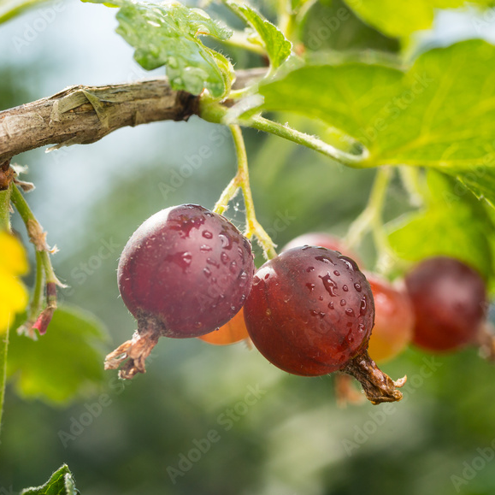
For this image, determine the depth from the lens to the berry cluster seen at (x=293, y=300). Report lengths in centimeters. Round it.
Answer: 9 cm
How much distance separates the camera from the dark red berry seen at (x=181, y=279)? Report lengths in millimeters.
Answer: 90 mm
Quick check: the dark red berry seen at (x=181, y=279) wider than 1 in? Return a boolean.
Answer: False
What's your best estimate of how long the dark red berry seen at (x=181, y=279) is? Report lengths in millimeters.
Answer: 18 mm
